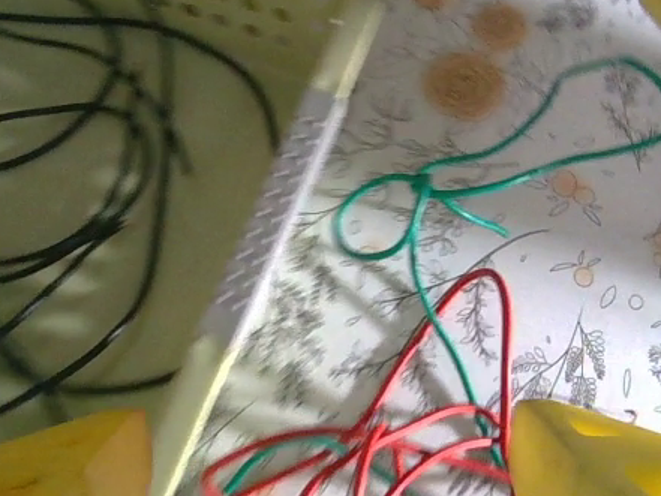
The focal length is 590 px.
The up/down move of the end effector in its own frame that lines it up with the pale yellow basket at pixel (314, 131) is 2 cm up.
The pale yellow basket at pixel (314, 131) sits 10 cm from the gripper's fingertips.
